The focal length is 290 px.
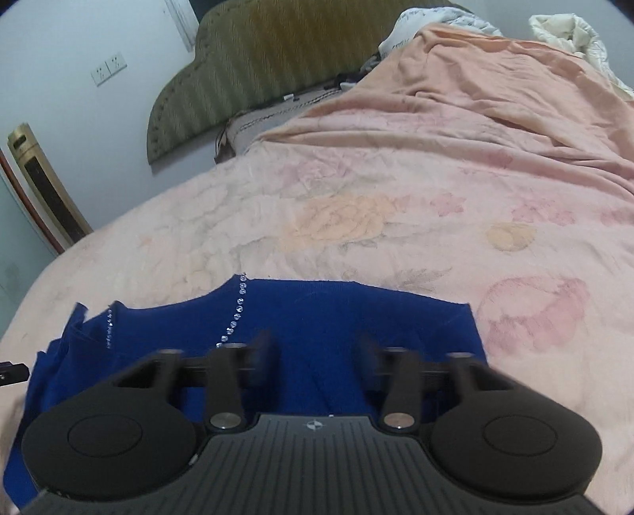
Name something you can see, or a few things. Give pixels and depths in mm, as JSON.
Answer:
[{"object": "orange blanket", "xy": [495, 87], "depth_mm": 326}]

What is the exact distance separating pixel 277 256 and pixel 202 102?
1.17 m

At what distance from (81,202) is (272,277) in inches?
57.27

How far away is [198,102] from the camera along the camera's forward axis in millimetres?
1078

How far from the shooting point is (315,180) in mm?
338

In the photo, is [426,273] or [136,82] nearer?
[426,273]

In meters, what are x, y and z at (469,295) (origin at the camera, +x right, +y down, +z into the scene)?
(0.095, 0.019, 0.161)

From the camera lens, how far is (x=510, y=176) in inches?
8.54

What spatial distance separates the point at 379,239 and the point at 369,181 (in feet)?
0.32

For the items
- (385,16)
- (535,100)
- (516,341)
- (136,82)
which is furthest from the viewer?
(385,16)

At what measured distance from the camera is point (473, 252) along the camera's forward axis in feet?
0.59

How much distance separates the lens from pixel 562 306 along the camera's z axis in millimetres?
126

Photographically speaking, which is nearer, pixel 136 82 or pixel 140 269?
pixel 140 269

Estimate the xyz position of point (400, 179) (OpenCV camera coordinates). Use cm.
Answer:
(8.7, -8.5, 27.6)

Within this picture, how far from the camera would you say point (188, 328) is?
222 mm

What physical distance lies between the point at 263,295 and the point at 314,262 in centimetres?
4.7

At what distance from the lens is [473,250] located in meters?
0.18

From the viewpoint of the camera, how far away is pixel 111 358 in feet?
0.72
